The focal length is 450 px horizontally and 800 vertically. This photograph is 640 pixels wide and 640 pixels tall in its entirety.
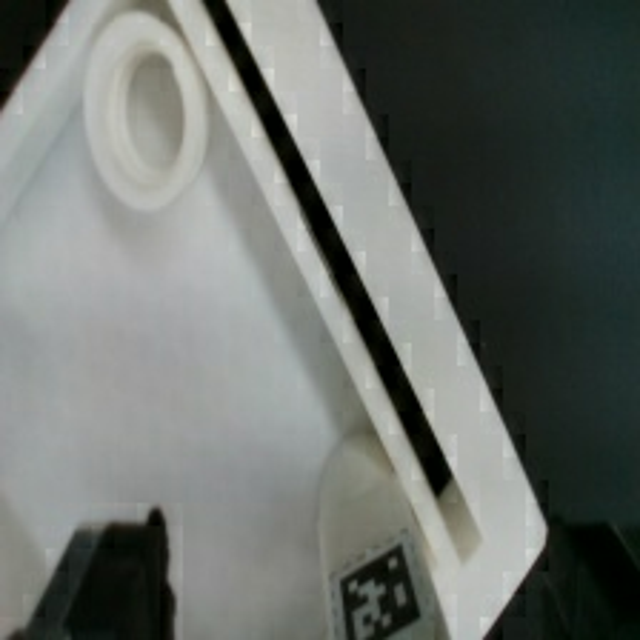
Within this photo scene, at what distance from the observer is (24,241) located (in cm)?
16.0

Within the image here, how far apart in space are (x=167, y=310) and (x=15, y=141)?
0.06 metres

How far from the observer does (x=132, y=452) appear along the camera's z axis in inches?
6.90

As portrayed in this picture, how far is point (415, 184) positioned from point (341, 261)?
3.4 cm

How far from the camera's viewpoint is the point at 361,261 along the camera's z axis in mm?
149

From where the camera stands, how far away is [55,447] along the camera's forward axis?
17.2 centimetres

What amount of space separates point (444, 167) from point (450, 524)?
0.251 feet

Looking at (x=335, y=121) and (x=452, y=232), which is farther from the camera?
(x=452, y=232)

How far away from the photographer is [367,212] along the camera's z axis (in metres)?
0.15

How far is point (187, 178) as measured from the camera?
138 millimetres

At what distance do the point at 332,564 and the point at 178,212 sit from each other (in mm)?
89

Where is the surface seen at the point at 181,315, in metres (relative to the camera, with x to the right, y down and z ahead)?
(-0.054, 0.000, 0.170)

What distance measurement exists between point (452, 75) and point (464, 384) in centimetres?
6.5

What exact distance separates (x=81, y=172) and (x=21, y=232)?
0.03 meters

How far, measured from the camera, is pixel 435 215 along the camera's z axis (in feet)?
0.58

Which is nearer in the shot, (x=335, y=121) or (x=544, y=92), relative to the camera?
(x=335, y=121)

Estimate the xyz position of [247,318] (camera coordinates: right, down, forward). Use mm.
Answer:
(-30, 1, 173)

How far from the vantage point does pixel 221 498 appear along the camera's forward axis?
0.18 metres

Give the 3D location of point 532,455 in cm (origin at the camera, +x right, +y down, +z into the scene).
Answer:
(9.1, 3.4, 19.7)

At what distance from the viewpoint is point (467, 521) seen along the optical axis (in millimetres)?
168

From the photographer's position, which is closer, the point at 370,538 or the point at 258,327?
the point at 370,538
